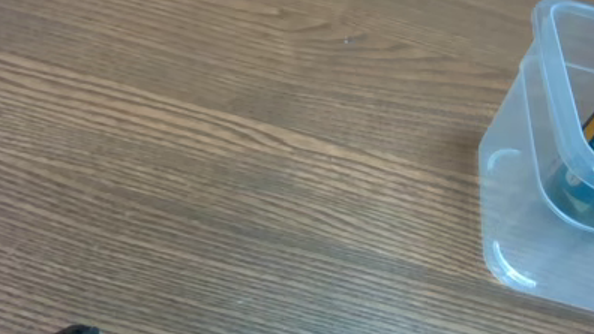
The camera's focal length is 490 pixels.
(1) What distance separates point (384, 18) from the camera, in centimetres? Just the number.
Solution: 39.4
(2) What distance separates point (494, 84) from the camera, in centimetres? Just the number.
Solution: 36.0
(3) What distance separates point (381, 234) from the camera, in centimetres? Just the number.
Solution: 25.7
(4) What distance separates point (41, 14) from the camera, in centimetres? Just the number.
Solution: 33.0
(5) What distance separates point (438, 213) from the camera, in centimetres? Just the number.
Solution: 27.2
(6) What distance separates point (473, 75) from the camera, in centimetres? Just the number.
Solution: 36.2
